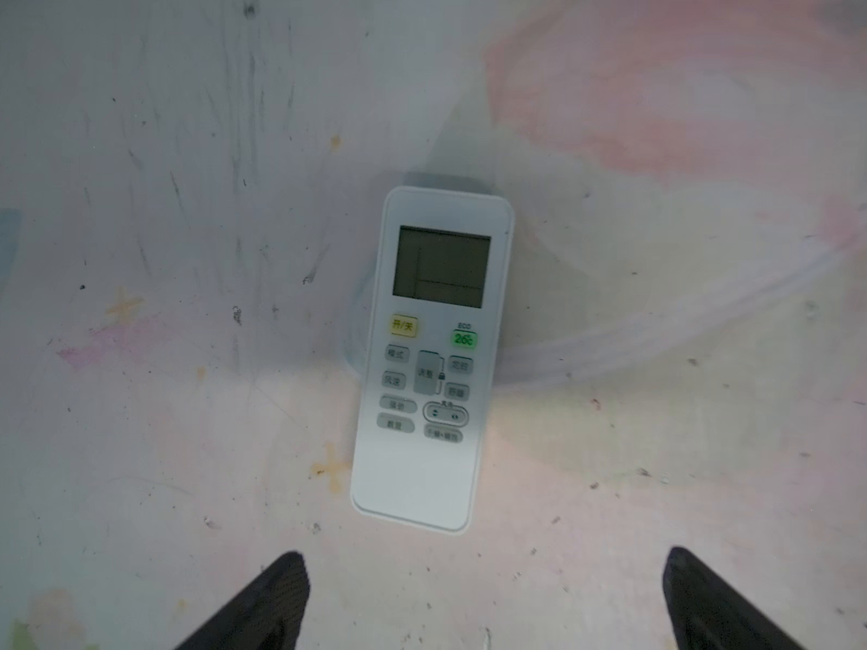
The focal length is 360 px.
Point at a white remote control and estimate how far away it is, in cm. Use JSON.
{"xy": [446, 233], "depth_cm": 14.9}
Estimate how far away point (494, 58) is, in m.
0.159
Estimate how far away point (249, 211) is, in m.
0.178
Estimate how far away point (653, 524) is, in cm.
15.7
